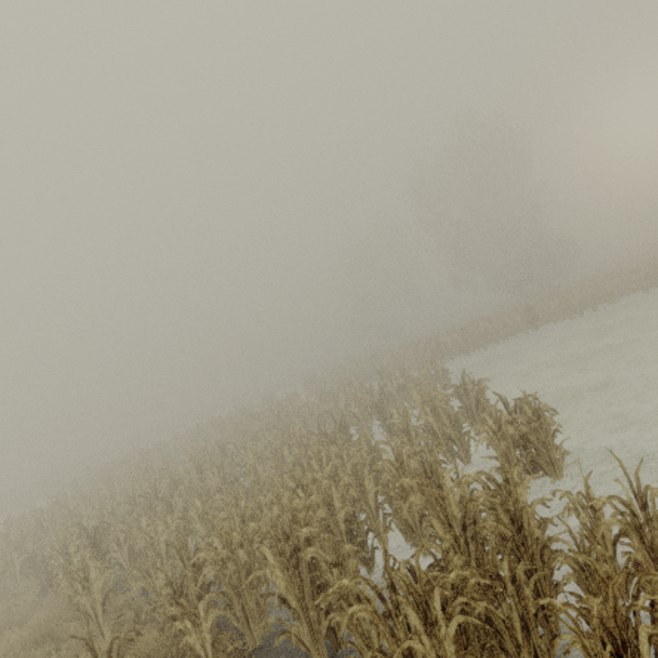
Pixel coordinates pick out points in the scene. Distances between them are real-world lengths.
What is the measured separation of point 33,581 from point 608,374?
18.7m

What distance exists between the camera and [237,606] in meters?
7.41

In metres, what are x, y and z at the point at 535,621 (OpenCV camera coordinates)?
(2.01, 2.83, 4.60)

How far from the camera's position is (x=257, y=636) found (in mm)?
7468

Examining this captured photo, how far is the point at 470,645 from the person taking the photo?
4.38m

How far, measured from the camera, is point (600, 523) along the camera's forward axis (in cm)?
544

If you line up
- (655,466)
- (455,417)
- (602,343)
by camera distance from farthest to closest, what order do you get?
(602,343), (455,417), (655,466)

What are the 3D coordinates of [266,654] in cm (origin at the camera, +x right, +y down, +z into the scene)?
(-93, 483, 715)

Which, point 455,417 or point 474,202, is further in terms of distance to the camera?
point 474,202

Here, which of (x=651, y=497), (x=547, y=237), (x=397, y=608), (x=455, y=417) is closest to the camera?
(x=397, y=608)

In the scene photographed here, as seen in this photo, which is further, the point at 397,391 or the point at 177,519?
the point at 397,391

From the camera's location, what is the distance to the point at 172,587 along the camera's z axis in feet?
24.4

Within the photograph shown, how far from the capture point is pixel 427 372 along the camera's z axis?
2166 centimetres

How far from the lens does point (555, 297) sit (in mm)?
29283

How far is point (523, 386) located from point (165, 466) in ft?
49.0

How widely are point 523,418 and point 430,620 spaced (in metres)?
5.58

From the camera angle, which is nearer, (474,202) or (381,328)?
(474,202)

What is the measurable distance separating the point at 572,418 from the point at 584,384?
10.2 feet

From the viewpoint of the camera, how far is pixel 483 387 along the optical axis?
1326cm

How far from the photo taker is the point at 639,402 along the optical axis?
1176 cm

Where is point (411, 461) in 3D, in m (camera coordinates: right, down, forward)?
(1.52, 2.44, 8.73)
